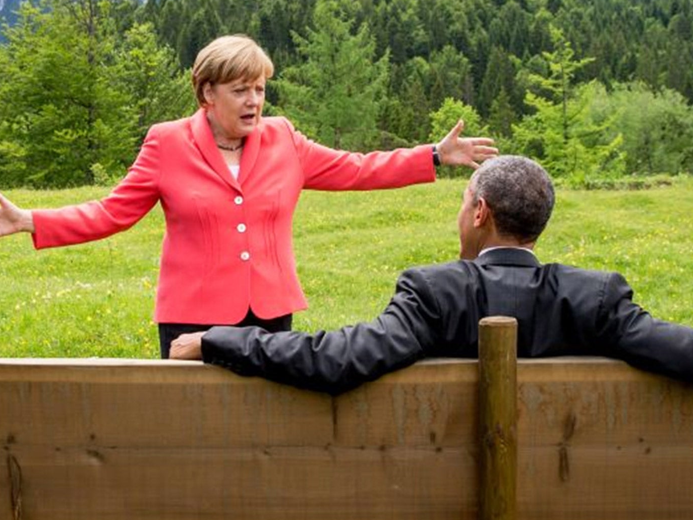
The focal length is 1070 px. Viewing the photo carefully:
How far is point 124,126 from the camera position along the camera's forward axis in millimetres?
48462

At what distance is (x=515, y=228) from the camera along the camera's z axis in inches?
130

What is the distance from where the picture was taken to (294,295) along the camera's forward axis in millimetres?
4782

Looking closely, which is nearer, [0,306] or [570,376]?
[570,376]

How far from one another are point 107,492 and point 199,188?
1.97 m

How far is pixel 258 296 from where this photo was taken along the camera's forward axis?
463 cm

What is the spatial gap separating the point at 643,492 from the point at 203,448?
3.77 feet

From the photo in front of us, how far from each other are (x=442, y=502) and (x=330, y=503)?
0.97 ft

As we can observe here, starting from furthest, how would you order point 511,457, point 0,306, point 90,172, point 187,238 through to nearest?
point 90,172, point 0,306, point 187,238, point 511,457

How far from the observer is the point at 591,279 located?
2975 millimetres

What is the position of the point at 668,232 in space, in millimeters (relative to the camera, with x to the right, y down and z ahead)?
(5903, -497, 19433)

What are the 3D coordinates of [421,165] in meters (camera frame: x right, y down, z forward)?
(0.36, -0.46, 5.14)

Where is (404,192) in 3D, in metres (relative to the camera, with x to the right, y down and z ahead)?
(1.41, -1.65, 26.13)

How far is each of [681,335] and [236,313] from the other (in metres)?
2.29

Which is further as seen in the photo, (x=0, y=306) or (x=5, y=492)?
(x=0, y=306)

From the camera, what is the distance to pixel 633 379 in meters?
2.74

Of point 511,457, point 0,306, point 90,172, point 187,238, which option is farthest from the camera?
point 90,172

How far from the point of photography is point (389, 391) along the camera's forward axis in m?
2.76

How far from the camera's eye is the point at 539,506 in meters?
2.81

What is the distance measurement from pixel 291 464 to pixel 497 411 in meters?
0.55

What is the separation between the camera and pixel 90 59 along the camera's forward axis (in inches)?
1913

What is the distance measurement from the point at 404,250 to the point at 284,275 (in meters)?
13.2

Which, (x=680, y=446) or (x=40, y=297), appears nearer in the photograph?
(x=680, y=446)
